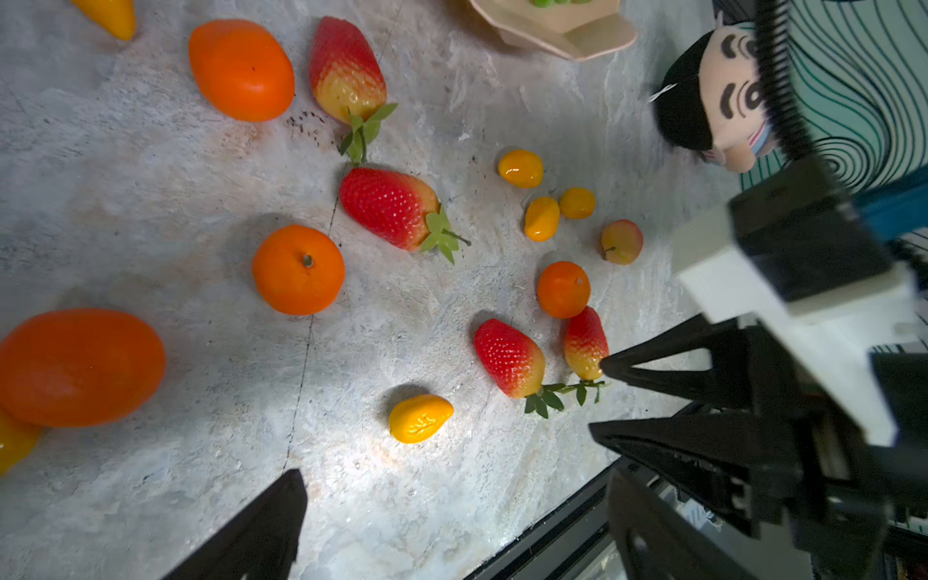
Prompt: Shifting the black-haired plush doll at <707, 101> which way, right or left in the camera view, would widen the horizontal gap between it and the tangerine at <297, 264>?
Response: Right.

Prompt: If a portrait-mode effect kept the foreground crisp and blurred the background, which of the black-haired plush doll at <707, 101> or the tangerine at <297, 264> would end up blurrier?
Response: The black-haired plush doll.

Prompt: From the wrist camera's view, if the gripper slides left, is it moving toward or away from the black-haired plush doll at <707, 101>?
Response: Away from.

